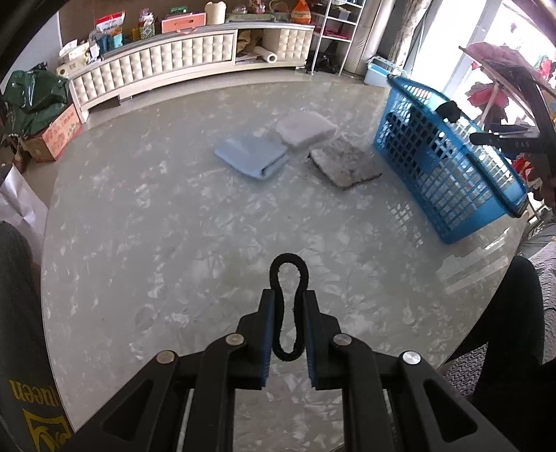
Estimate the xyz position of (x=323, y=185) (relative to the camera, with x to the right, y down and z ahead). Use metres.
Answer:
(0.058, -0.052, 0.284)

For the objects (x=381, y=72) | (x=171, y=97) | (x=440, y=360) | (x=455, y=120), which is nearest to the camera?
(x=440, y=360)

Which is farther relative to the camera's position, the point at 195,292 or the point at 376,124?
the point at 376,124

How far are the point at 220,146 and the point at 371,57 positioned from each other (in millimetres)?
1987

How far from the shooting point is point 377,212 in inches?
10.76

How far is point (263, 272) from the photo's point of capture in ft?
0.71

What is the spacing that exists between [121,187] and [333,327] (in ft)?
0.98

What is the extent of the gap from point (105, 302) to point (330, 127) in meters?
0.38

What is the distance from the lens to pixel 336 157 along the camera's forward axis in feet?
1.00

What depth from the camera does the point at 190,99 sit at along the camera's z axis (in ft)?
1.21

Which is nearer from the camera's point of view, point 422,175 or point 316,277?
point 316,277

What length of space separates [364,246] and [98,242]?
313mm

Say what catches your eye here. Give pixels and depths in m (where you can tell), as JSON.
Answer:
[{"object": "folded white towel", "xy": [306, 129], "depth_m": 0.319}, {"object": "long white cabinet", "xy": [165, 62], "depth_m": 1.001}, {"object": "metal rack", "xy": [332, 29]}, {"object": "marbled table", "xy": [154, 247], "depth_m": 0.214}, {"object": "cardboard box", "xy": [56, 134]}, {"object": "folded light-blue cloth", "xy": [252, 158], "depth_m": 0.286}]

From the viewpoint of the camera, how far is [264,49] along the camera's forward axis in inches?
52.33

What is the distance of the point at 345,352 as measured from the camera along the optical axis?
6.7cm

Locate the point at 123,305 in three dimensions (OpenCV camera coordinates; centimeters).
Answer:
(-15.6, 7.6, 17.8)

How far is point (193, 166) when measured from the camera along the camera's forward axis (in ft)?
0.91

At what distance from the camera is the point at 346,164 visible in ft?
0.98
